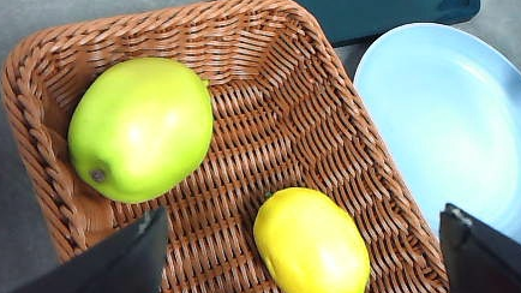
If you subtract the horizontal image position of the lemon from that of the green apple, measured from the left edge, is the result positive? No
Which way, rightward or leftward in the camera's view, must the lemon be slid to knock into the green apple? Leftward
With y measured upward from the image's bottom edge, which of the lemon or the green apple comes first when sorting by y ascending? The lemon
